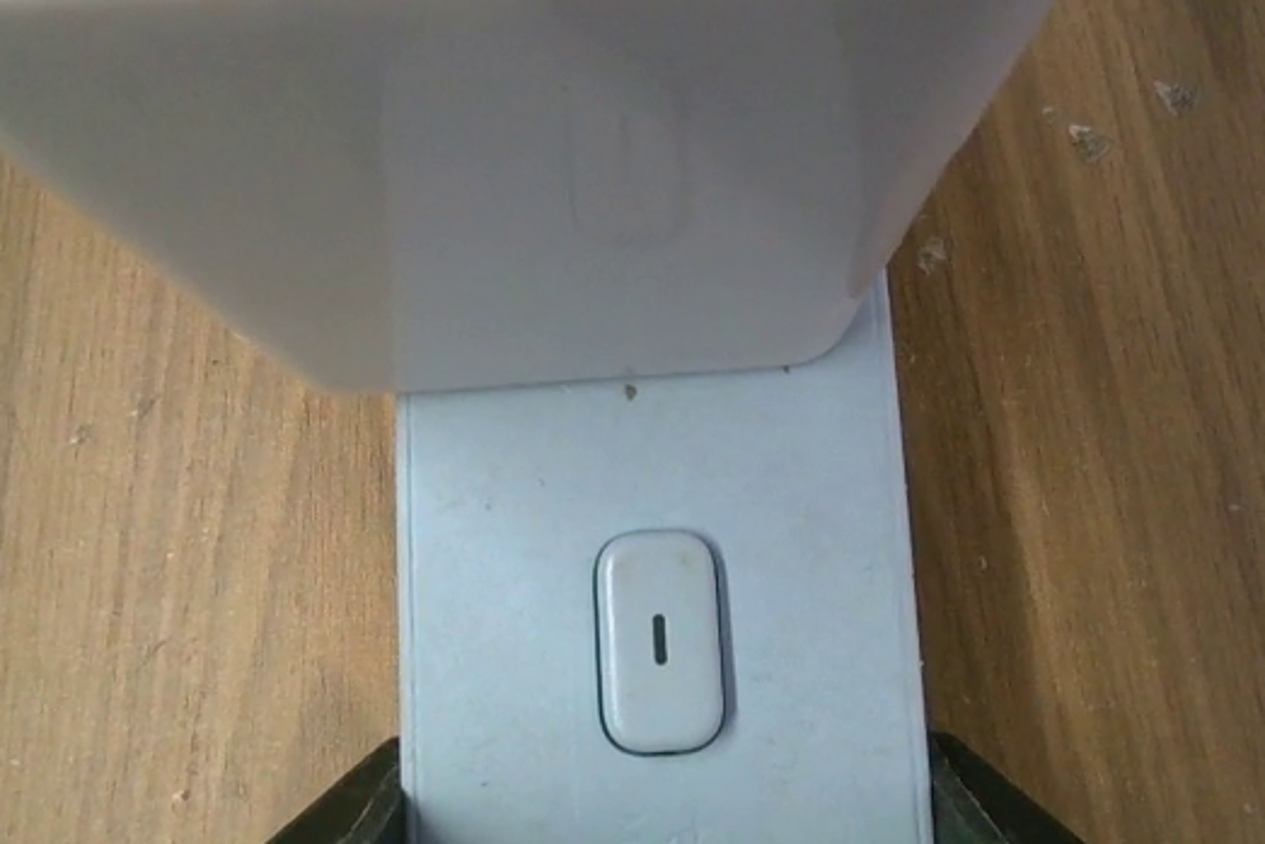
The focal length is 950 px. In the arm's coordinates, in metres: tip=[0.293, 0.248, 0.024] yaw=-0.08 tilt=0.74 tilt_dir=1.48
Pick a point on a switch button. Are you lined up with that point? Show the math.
Switch button: pixel (659, 617)
Going straight down, the gripper lands at: (671, 790)
Error right in the image: about -0.001 m
Error up in the image: about 0.015 m
Image right, in the arm's axes = (cos(yaw), sin(yaw)) = (cos(-0.08), sin(-0.08)) = (0.997, -0.080)
Image up, in the arm's axes = (-sin(yaw), cos(yaw)) = (0.080, 0.997)
Move = error right * image right + error up * image up = -0.001 * (0.997, -0.080) + 0.015 * (0.080, 0.997) = (0.000, 0.015) m
Target = tip + move = (0.293, 0.248) + (0.000, 0.015) = (0.293, 0.263) m
Length of the move = sqrt(0.000^2 + 0.015^2) = 0.015 m
Lined up (within 0.02 m)? 0.015 < 0.02, so yes
